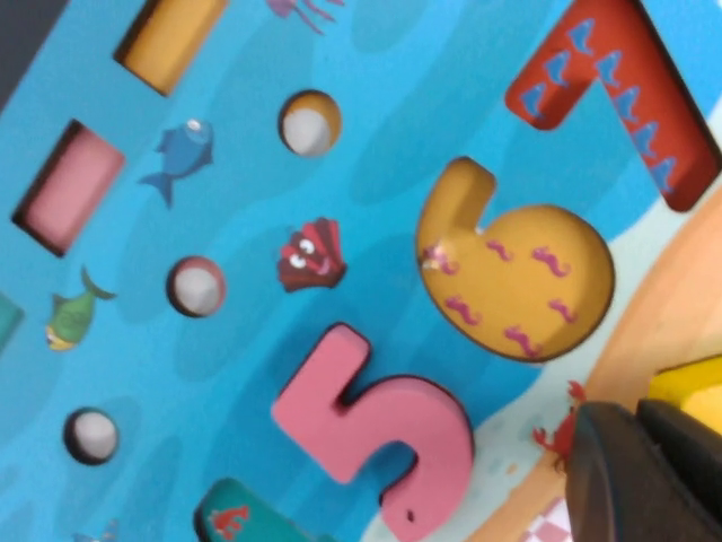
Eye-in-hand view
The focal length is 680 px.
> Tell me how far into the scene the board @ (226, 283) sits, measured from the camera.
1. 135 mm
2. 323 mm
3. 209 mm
1. 135 mm
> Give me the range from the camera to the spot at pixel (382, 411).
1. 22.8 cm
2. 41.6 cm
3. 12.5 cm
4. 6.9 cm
3. 12.5 cm
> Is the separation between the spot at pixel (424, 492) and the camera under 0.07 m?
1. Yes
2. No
2. No
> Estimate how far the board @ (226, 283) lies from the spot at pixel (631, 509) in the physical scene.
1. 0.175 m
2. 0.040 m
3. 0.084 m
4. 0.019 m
3. 0.084 m
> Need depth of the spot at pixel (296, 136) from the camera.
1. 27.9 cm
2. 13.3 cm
2. 13.3 cm
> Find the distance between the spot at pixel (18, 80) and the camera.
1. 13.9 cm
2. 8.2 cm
1. 13.9 cm
